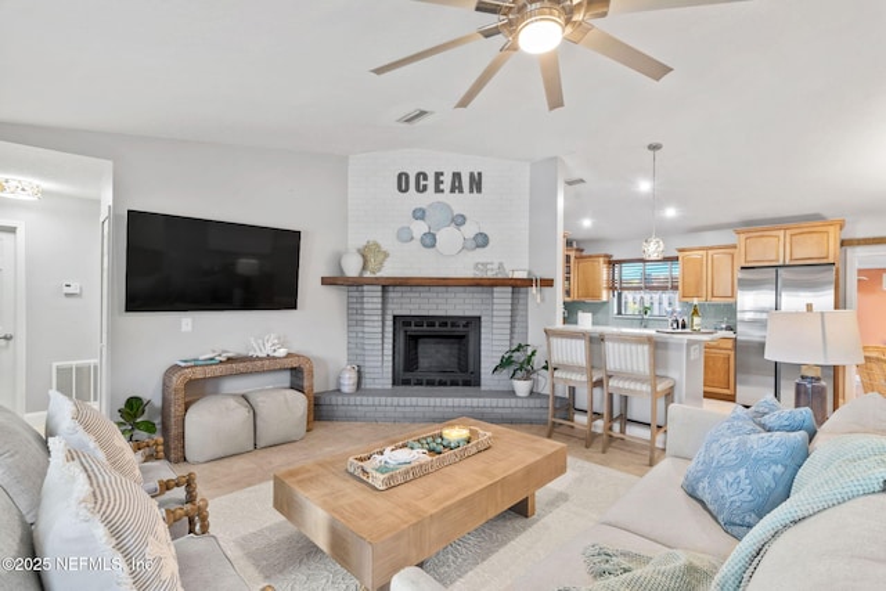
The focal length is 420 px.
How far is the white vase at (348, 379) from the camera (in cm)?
435.5
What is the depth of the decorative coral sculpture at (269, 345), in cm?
393.4
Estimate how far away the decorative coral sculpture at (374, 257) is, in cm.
450.4
